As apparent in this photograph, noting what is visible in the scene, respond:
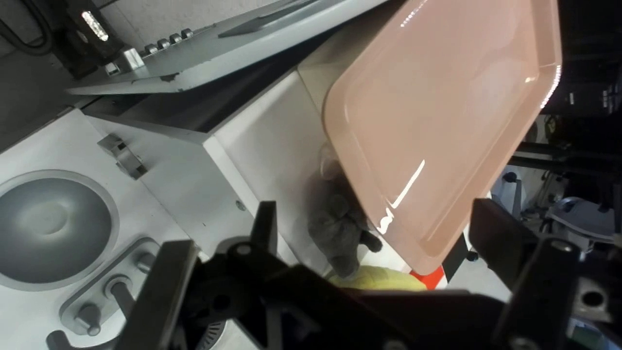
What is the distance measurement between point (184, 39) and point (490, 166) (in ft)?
1.31

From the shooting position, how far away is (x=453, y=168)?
23.9cm

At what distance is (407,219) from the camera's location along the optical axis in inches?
8.36

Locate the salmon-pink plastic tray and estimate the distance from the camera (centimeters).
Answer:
[437,112], 21.5 centimeters

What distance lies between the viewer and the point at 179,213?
1.506 ft

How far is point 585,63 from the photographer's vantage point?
5.617 feet

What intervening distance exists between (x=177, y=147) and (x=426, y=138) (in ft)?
0.51

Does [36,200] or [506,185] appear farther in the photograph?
[506,185]

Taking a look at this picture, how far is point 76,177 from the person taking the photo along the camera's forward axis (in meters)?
0.48

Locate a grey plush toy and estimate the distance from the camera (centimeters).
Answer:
(338, 233), 22.9 centimeters

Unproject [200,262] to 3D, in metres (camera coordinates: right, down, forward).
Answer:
(-0.034, 0.027, 0.112)

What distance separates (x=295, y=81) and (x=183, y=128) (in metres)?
0.08

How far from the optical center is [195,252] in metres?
0.11

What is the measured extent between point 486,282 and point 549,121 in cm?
120.7

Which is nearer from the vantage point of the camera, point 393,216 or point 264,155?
point 393,216

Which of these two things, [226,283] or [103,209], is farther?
[103,209]

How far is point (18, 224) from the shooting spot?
1.524 feet

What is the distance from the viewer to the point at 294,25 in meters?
0.17

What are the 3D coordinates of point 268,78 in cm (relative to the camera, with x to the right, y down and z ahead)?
(-2.8, -6.5, 24.0)
